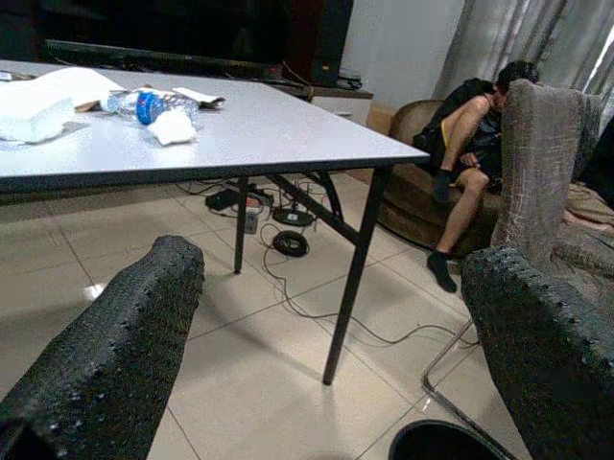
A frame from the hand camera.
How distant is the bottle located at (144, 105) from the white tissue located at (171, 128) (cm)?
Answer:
around 9.1 cm
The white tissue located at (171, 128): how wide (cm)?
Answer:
around 5.0 cm
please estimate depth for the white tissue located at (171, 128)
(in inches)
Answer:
around 21.6 in
